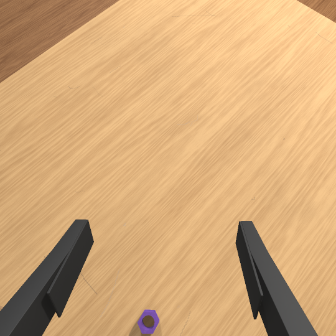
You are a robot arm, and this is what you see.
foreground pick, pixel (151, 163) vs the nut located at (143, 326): the nut located at (143, 326)
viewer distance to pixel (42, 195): 202 mm
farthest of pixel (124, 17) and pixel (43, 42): pixel (43, 42)
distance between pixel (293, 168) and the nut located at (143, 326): 171 mm
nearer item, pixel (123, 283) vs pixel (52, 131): pixel (123, 283)
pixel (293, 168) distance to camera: 196 mm
